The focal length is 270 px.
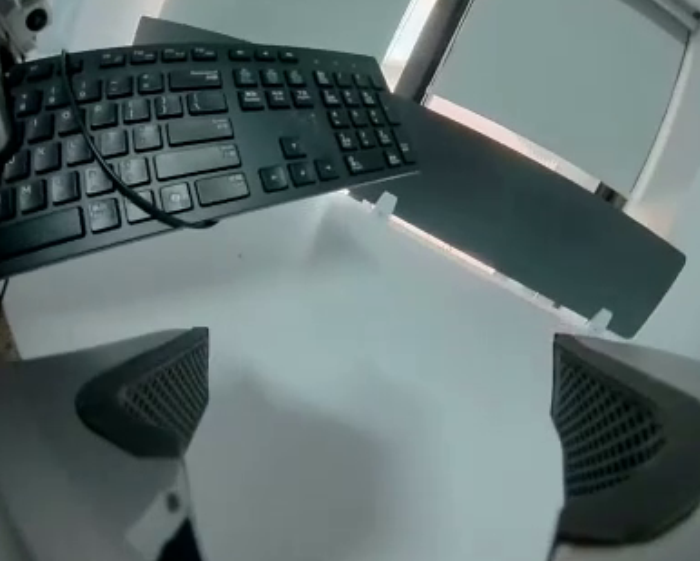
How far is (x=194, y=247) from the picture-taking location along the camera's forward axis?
275 millimetres

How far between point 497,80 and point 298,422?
829mm

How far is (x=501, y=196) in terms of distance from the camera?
1.469 ft

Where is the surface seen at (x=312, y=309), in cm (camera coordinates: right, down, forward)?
(-3.7, 2.9, 28.0)

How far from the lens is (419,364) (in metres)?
0.27

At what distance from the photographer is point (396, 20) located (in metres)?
0.51

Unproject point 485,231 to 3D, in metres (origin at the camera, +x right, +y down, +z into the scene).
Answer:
(0.263, -0.086, 0.488)

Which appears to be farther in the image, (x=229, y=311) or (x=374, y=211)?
(x=374, y=211)

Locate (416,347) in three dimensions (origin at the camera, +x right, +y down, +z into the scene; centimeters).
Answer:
(6.8, 7.2, 28.9)

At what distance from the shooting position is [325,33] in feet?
1.93

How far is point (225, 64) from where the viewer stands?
14.0 cm

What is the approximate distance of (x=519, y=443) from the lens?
0.22 metres

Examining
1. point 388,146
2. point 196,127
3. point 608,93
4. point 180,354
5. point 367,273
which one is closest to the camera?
point 180,354

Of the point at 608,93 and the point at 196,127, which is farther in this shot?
the point at 608,93

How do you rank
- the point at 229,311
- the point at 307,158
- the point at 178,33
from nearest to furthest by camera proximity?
the point at 307,158, the point at 229,311, the point at 178,33

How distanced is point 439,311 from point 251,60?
345mm

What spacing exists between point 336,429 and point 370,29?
856mm

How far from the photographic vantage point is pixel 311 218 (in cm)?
43.4

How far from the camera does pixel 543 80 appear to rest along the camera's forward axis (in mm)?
487

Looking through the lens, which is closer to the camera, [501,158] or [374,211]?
[501,158]

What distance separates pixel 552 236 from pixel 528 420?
0.36m

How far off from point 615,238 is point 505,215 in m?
0.24

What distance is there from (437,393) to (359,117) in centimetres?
25.1
